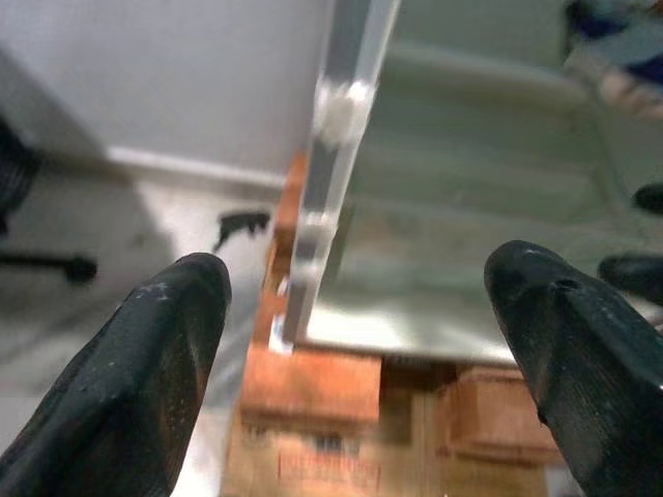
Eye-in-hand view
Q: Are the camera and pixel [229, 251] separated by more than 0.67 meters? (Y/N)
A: Y
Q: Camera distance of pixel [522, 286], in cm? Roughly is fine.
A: The depth is 8 centimeters.
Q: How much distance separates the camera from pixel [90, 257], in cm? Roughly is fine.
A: Estimated at 87 centimeters.
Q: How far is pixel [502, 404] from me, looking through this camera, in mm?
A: Approximately 656 millimeters.
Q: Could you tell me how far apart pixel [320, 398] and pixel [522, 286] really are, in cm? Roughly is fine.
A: I get 58 centimeters.
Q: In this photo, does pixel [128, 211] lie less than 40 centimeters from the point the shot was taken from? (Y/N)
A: N
